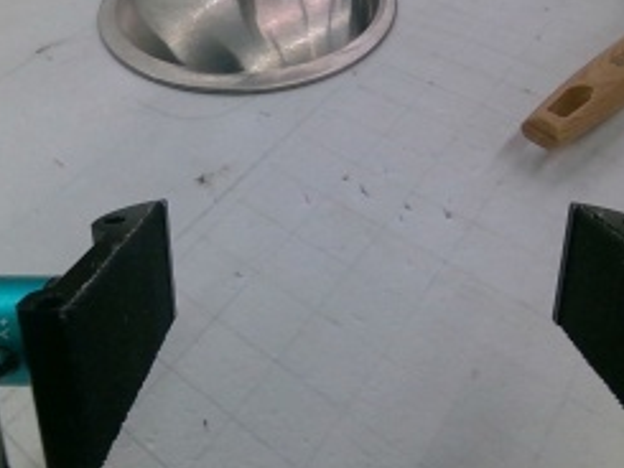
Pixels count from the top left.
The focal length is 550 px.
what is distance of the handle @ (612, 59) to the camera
Around 21.3 cm

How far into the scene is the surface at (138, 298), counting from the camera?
Around 8.8 cm

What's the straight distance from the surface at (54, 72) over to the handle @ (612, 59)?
Around 23.6 cm

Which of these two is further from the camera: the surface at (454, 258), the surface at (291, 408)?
The surface at (454, 258)

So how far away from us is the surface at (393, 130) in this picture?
Around 21.8 cm

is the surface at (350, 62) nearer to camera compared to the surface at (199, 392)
No

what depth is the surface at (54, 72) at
Around 24.3 cm

